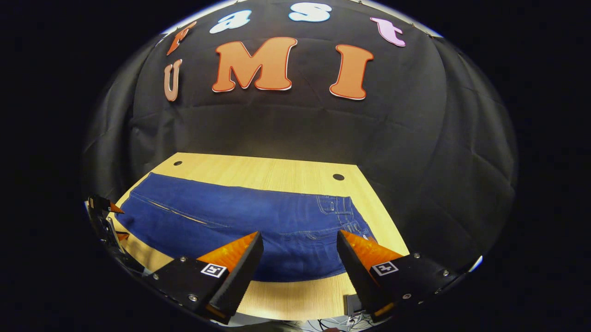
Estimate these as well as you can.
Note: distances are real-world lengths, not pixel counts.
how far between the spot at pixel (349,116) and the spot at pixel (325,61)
29.0 centimeters.
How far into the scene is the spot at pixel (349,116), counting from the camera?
55.1 centimeters.
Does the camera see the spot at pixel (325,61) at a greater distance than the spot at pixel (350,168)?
No.
